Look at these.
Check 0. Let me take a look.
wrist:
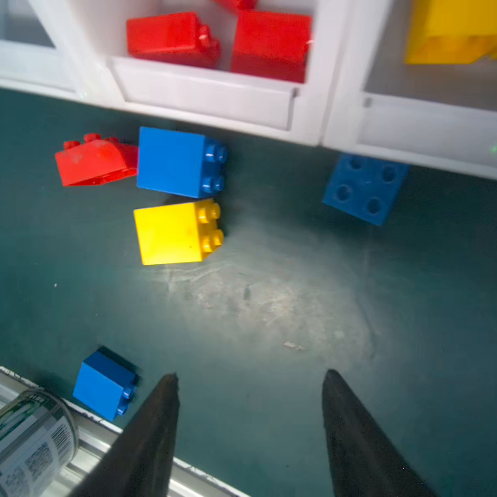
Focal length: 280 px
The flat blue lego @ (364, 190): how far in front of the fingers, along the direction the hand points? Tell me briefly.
Approx. 7.7 cm.
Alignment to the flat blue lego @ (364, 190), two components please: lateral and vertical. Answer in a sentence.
That's 6.5 cm to the right and 3.9 cm up.
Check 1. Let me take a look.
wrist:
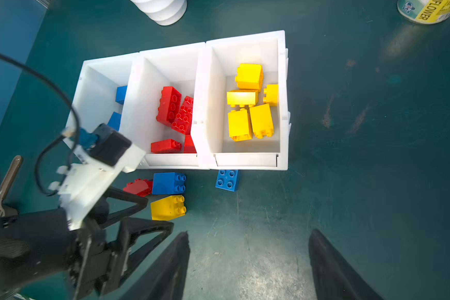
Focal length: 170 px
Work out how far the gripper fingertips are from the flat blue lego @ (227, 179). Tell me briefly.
Around 18.3 cm, I'd say.
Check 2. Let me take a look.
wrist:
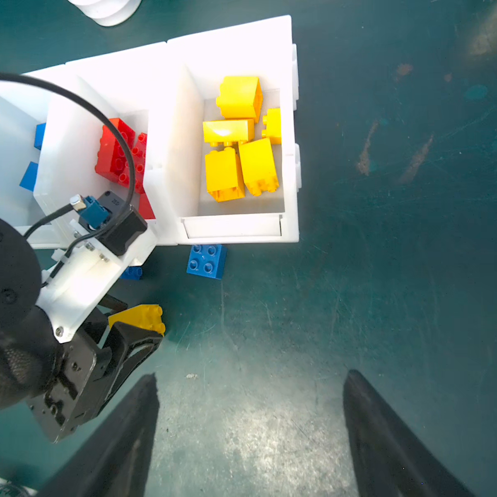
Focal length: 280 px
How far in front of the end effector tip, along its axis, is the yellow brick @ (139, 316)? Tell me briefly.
13.3 cm along the approach axis.
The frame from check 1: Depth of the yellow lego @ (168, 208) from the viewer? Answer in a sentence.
It's 27.2 cm away.
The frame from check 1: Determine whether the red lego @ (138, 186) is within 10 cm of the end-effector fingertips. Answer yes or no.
No.
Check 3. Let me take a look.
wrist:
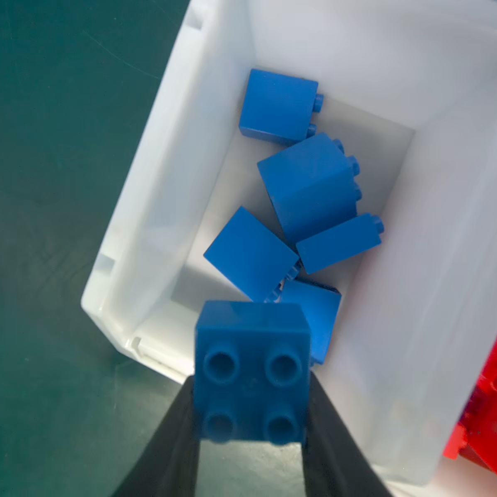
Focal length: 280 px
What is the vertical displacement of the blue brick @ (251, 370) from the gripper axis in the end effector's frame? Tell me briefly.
2.4 cm up.
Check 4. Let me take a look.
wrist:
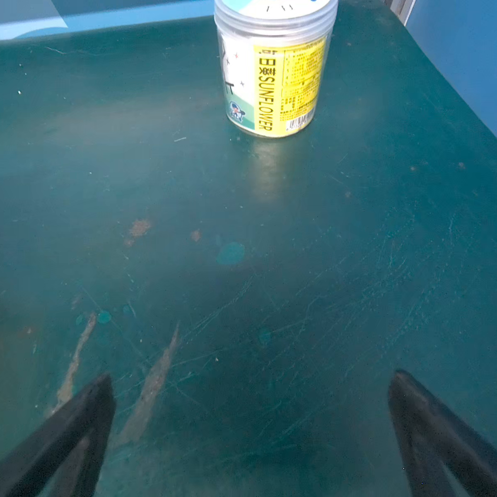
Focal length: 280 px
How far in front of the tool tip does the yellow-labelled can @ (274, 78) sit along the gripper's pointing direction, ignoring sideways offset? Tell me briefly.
Approx. 16.2 cm.
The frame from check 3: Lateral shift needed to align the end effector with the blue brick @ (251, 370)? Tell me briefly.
Around 0.3 cm to the right.
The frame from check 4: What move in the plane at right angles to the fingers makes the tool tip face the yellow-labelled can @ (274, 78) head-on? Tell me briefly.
Just 2.5 cm to the right and 8.9 cm up.
